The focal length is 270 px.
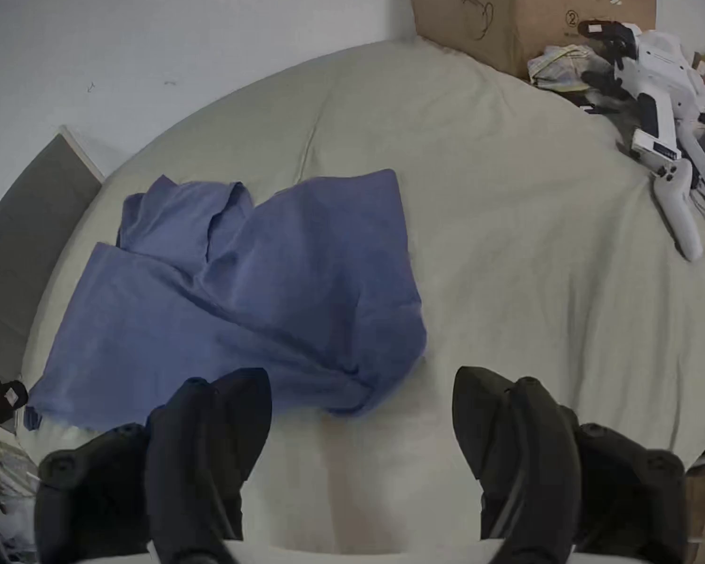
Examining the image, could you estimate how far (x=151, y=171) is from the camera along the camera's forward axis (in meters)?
0.53

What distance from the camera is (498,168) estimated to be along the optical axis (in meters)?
0.23

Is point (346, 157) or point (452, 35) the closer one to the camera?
point (346, 157)

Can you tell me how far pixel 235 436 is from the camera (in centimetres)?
7.5

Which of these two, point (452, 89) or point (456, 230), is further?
point (452, 89)

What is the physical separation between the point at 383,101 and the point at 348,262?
31.7 cm

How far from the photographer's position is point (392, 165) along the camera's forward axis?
0.27 meters

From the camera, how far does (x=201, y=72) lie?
65.9 centimetres

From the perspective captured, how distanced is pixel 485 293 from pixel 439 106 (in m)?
0.30

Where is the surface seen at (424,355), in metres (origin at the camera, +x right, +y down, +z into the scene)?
(0.047, 0.048, 0.166)

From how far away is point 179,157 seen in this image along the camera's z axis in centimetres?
49.7

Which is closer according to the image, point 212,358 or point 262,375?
point 262,375

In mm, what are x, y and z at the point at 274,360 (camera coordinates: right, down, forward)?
(-58, 59, 190)

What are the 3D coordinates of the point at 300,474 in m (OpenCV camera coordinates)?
(-0.034, 0.126, 0.144)

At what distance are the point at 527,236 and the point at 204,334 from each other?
0.927ft

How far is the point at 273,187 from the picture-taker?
30.0cm

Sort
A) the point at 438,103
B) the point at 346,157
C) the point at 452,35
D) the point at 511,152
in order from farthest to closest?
1. the point at 452,35
2. the point at 438,103
3. the point at 346,157
4. the point at 511,152

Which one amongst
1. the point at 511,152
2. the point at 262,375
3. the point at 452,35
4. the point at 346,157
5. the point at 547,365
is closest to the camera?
the point at 262,375

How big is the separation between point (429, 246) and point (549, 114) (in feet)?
1.00

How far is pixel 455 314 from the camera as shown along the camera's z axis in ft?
0.57

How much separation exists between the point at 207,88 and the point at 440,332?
1.09 meters

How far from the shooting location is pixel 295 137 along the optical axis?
360 millimetres

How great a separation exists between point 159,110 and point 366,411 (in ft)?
3.96
